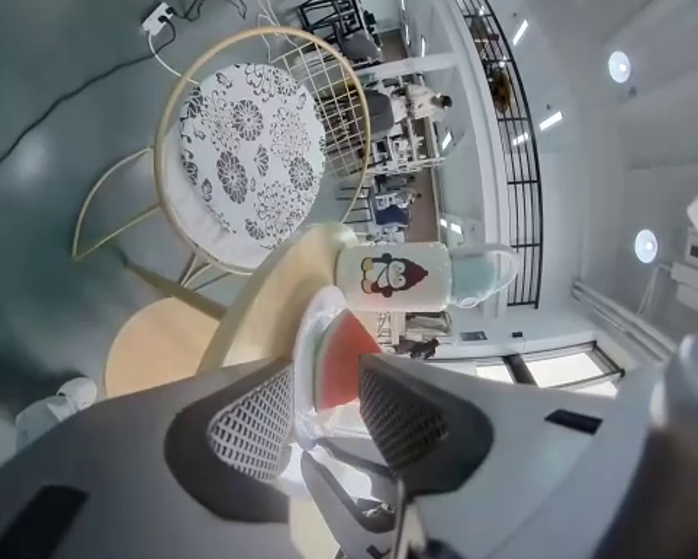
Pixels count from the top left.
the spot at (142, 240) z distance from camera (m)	0.57
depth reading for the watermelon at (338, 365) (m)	0.18
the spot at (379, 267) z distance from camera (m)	0.24
